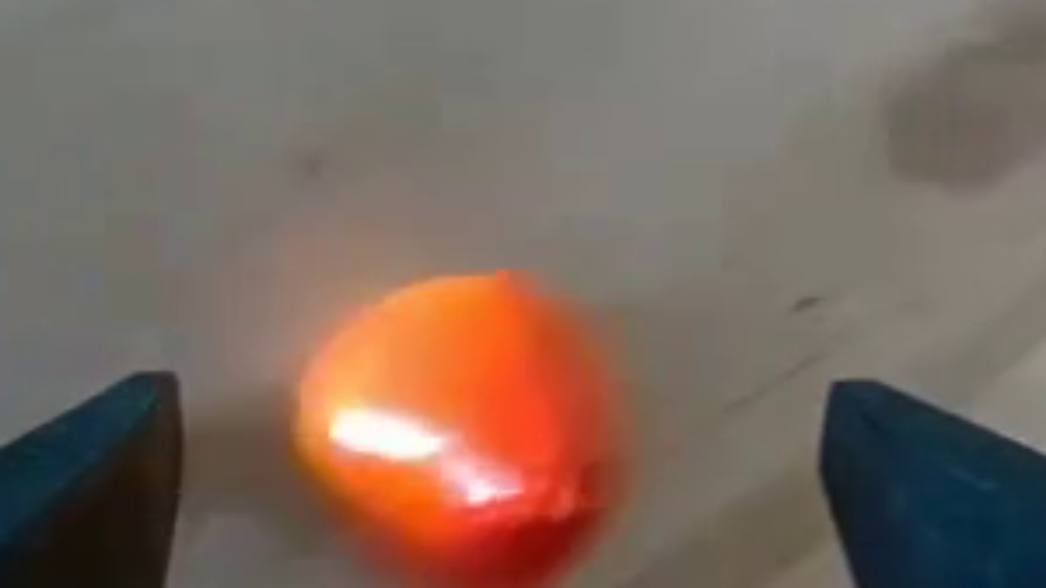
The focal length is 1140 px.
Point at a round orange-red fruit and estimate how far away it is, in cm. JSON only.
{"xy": [460, 404], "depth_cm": 10.1}
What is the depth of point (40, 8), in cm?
10.7
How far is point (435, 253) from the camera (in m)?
0.120
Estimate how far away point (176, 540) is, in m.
0.112
